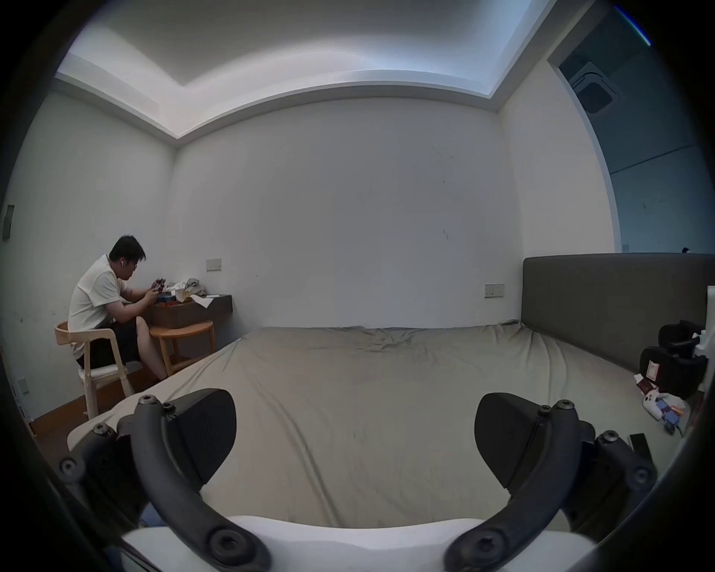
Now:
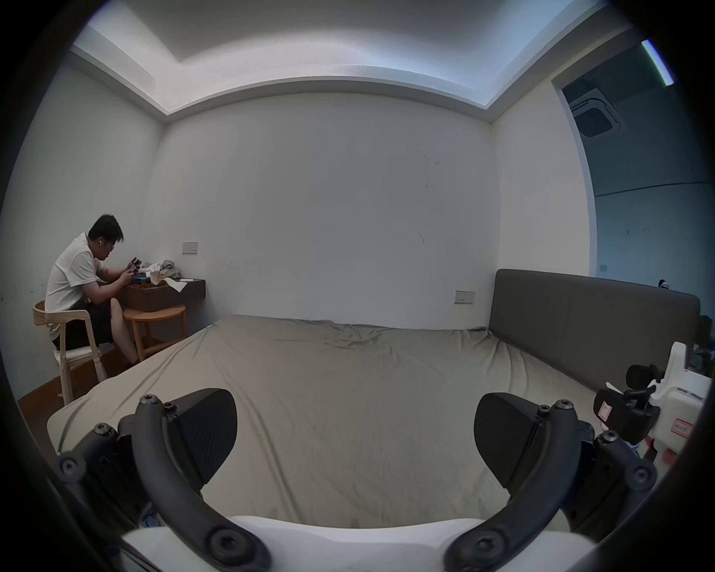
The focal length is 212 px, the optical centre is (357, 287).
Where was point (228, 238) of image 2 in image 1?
[251, 252]
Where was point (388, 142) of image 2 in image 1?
[400, 142]
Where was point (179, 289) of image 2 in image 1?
[205, 305]
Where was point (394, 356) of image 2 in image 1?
[430, 356]
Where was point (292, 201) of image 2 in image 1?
[311, 210]
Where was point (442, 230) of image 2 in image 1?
[464, 224]
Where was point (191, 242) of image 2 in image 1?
[215, 259]
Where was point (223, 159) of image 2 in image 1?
[238, 176]
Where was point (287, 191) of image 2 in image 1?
[306, 201]
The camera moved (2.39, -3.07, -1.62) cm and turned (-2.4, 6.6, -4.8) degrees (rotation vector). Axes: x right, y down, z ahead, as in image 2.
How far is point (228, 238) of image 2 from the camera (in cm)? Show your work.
Match in image 1: (251, 252)
Lens distortion: too large to triangulate
Depth by eye ≈ 136.6 cm
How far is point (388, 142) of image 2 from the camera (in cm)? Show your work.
Match in image 1: (400, 142)
Lens distortion: too large to triangulate
Depth by eye ≈ 132.5 cm
